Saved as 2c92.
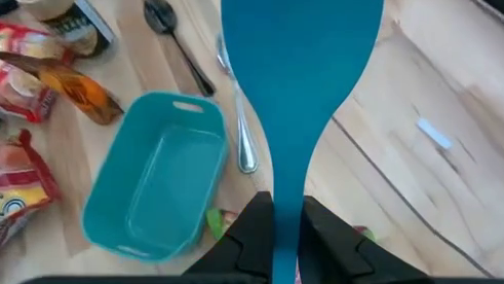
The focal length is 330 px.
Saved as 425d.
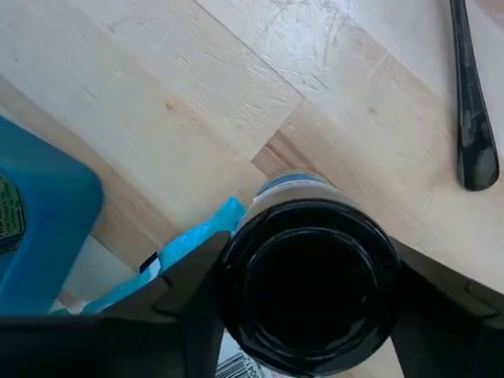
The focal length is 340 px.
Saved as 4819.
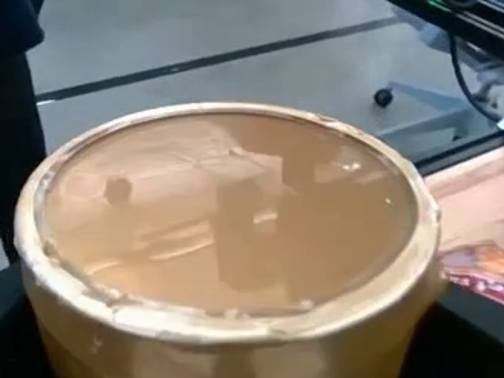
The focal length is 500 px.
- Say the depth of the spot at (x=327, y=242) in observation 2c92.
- Maybe 0.070m.
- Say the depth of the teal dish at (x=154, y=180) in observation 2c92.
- It's 0.362m away.
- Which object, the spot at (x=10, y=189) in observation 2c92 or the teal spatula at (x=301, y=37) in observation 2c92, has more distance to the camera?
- Looks like the spot at (x=10, y=189) in observation 2c92.
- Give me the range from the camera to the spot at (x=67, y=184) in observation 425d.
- 0.157m from the camera.
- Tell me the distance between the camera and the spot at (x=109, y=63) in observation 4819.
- The spot at (x=109, y=63) in observation 4819 sits about 1.976m away.
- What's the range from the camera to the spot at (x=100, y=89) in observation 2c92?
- Around 0.356m.
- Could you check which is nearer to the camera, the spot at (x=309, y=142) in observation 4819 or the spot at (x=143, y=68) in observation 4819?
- The spot at (x=309, y=142) in observation 4819 is the nearer one.
